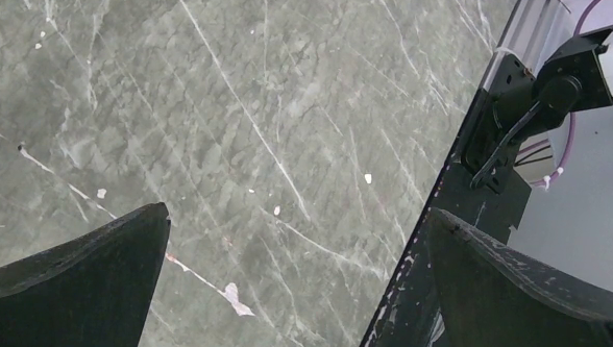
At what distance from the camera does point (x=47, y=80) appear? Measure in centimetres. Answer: 33.8 cm.
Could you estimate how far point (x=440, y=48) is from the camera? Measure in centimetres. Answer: 54.9 cm.
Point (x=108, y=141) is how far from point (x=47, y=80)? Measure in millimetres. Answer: 62 mm.
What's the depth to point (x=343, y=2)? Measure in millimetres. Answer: 491 mm.
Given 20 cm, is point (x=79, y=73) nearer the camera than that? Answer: No.
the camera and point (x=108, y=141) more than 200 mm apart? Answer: Yes.
